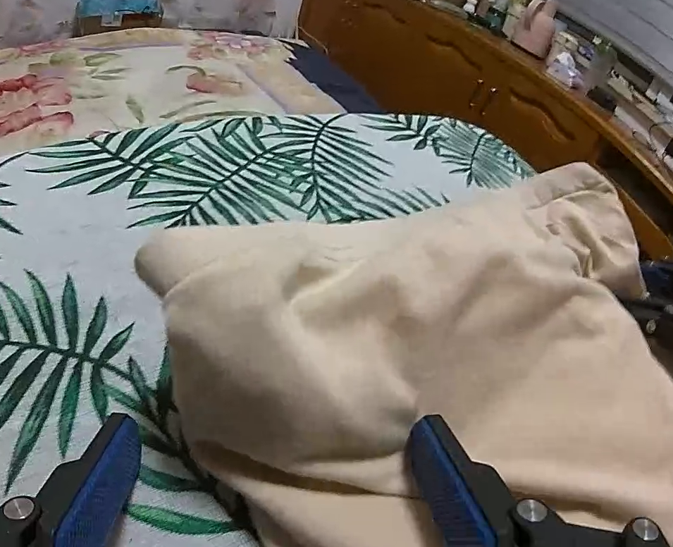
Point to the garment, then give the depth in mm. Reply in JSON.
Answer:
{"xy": [441, 347], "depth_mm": 126}

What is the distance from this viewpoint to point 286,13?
1805mm

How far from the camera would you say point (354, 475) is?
0.347 feet

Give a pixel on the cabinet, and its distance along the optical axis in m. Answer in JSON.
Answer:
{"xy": [434, 58], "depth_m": 1.368}

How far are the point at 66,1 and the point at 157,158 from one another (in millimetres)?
1729

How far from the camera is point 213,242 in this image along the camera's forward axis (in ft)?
0.355

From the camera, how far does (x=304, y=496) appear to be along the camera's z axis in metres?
0.103

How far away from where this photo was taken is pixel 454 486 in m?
0.086

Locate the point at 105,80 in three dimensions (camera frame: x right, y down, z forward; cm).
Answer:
(-48.2, -43.6, 78.0)

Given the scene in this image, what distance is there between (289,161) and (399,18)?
1.527 m

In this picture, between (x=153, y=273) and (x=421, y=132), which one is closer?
(x=153, y=273)

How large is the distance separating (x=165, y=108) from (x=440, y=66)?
998mm

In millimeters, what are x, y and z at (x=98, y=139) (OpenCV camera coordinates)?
(-123, -74, 198)

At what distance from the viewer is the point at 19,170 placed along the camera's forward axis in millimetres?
167

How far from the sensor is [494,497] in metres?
0.079

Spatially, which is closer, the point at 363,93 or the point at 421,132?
the point at 421,132

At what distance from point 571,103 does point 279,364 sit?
1283 mm

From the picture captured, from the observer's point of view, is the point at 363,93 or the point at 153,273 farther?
the point at 363,93

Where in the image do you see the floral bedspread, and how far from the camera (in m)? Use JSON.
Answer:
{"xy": [3, 100], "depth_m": 0.640}

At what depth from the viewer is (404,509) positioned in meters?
0.103
